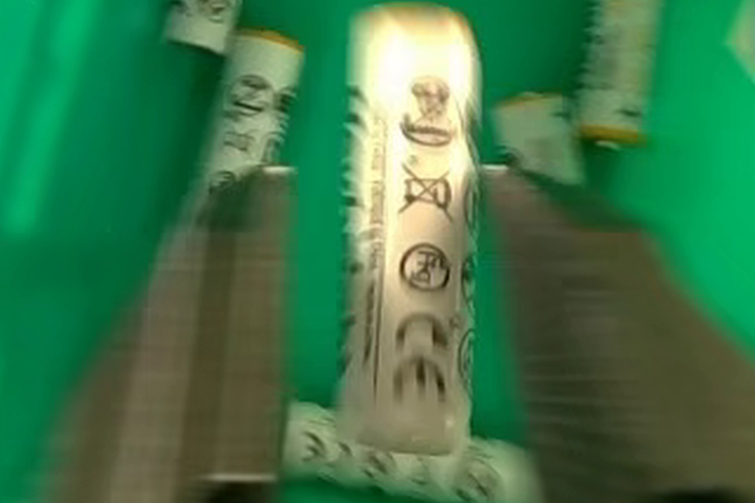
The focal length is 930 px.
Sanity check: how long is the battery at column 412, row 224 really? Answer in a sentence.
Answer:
The physical length of the battery at column 412, row 224 comes to roughly 50 mm.
